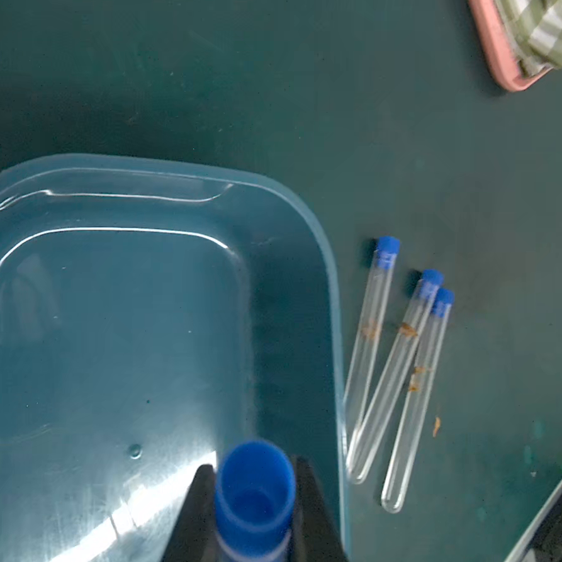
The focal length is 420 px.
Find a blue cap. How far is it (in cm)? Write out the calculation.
Position in the image: (255, 478)
Opposite edges: (214, 497), (293, 505)
Size in the image = sqrt((293 - 214)^2 + (505 - 497)^2) = 79 px
Actual size ≈ 1.4 cm
Depth = focal length * actual size / size in the image = 420 * 1.4 / 79 = 7.4 cm
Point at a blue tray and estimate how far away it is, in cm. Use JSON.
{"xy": [125, 303], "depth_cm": 21.2}
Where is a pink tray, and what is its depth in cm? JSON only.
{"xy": [503, 64], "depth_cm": 40.1}
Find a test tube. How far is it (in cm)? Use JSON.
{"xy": [436, 328], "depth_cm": 33.3}
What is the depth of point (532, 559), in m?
0.397
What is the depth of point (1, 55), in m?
0.193
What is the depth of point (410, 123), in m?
0.342
